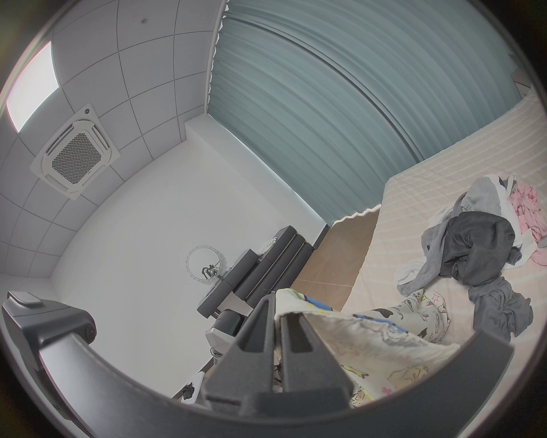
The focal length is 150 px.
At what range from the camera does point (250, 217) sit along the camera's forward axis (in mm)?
2299

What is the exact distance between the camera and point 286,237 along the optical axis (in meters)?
2.055

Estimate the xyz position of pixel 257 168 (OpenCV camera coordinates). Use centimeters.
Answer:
(-22.7, -75.6, 215.2)

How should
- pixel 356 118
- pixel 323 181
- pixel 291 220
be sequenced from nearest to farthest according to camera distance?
pixel 356 118 < pixel 323 181 < pixel 291 220

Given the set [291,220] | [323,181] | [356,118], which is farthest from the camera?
[291,220]

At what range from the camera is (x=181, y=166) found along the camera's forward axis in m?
2.130

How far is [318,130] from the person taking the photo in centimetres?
135.5

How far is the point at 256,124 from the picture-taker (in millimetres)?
1767

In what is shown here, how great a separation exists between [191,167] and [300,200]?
1882 mm

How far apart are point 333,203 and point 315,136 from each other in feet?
3.027

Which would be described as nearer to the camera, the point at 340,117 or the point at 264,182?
the point at 340,117

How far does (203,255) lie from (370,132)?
2.380 meters

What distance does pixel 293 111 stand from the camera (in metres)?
1.350

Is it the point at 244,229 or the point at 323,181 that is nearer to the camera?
the point at 323,181

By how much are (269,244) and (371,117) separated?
1853 mm

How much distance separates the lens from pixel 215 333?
20.6 cm

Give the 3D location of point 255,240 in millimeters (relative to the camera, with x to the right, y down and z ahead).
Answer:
(-265, 334, 2231)

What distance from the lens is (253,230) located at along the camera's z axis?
88.99 inches

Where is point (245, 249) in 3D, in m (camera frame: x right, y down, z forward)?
(-0.409, 0.454, 2.140)

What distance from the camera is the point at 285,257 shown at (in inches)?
77.61

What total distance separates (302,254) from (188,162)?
7.741ft

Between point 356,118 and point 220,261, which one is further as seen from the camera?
point 220,261

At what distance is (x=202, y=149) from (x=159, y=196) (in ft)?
3.331
